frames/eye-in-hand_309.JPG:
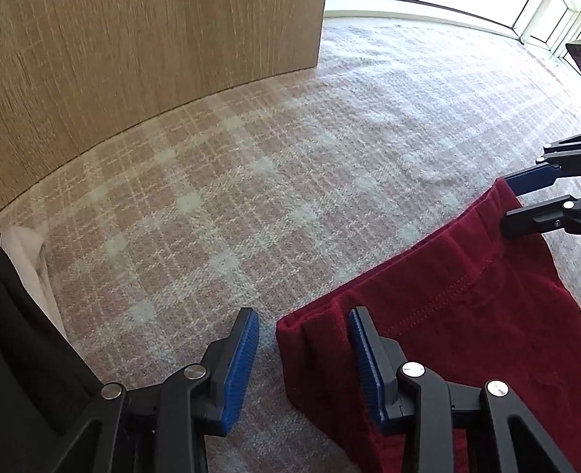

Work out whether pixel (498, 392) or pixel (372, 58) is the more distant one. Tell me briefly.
Probably pixel (372, 58).

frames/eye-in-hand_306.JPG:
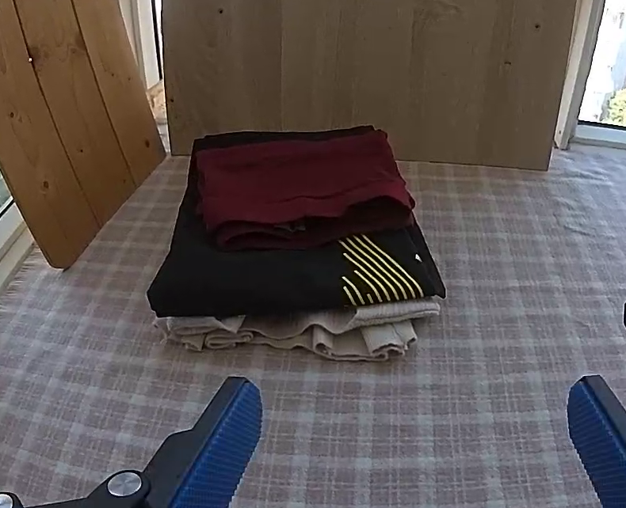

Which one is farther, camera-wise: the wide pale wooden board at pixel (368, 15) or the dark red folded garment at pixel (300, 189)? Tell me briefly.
The wide pale wooden board, it's more distant.

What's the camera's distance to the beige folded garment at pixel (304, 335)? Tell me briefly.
Estimated at 0.406 meters.

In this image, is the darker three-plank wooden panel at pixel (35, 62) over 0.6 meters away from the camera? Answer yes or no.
no

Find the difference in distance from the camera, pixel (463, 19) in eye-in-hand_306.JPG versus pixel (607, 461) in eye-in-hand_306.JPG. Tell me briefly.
Just about 0.451 meters.

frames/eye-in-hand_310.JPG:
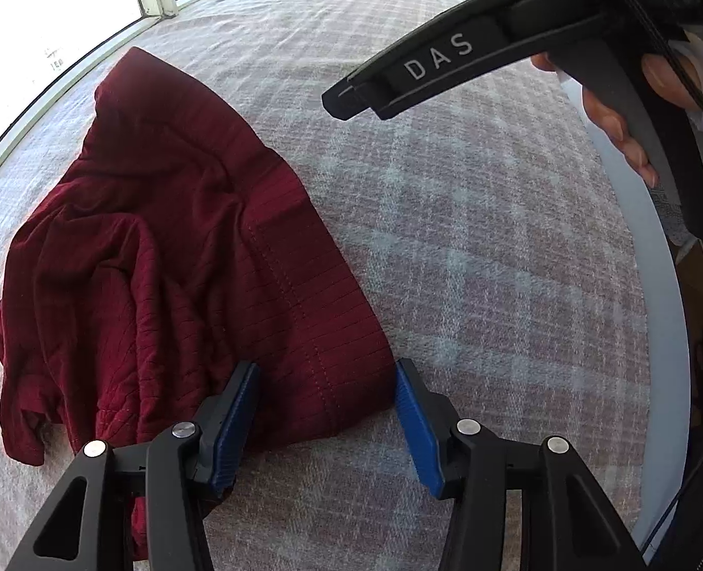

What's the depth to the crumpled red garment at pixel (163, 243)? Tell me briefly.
The camera is 0.130 meters from the crumpled red garment at pixel (163, 243).

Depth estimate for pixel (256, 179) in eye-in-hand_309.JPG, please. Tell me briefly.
I'd estimate 0.163 meters.

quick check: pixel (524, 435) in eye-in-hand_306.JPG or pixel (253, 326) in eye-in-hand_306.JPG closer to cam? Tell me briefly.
Pixel (524, 435) in eye-in-hand_306.JPG, I think.

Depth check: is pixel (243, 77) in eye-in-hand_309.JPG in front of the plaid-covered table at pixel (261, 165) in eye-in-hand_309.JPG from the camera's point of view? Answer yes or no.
no

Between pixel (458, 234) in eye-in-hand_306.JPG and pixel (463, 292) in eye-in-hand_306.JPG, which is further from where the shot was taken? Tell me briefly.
Pixel (458, 234) in eye-in-hand_306.JPG is farther.

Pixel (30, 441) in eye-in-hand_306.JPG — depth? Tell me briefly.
About 0.341 meters.

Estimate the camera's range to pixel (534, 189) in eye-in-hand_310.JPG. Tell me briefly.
The camera is 0.179 meters from pixel (534, 189) in eye-in-hand_310.JPG.

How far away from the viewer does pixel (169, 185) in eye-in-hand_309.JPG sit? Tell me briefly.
0.155 meters.

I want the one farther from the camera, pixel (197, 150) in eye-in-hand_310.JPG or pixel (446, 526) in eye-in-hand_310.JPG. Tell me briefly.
My answer is pixel (197, 150) in eye-in-hand_310.JPG.

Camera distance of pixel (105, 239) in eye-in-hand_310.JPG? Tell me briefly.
0.123 meters, roughly.

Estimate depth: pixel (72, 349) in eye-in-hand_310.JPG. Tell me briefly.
Roughly 0.097 meters.

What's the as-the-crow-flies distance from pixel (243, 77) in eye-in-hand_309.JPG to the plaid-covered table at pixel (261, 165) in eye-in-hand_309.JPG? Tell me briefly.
About 0.091 meters, straight-line.

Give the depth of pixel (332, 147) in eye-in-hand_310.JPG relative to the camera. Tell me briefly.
Close to 0.185 meters.

